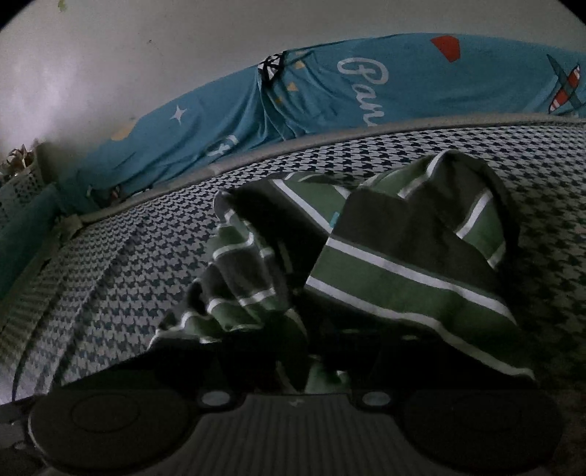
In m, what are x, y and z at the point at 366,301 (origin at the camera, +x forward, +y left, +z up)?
(0.144, -0.038, -0.026)

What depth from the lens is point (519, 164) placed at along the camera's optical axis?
235mm

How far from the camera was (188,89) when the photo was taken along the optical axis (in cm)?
49.0

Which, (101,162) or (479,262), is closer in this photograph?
(479,262)

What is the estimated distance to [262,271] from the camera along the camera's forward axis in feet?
0.60

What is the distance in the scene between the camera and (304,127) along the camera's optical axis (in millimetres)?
429

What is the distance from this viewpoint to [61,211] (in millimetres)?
568

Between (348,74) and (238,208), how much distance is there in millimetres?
333

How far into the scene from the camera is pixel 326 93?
0.40 m

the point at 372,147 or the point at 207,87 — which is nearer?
the point at 372,147

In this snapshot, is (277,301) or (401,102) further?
(401,102)

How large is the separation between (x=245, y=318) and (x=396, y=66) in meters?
0.45

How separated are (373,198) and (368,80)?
33.0cm

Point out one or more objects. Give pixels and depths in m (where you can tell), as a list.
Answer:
- pale perforated basket [18,179]
- lifted garment [403,264]: 0.141 m

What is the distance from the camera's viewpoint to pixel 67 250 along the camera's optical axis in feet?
1.52

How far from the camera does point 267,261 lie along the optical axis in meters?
0.18

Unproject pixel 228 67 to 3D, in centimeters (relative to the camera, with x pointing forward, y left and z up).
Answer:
(45.8, 13.8, 38.2)

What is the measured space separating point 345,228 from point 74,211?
780 mm
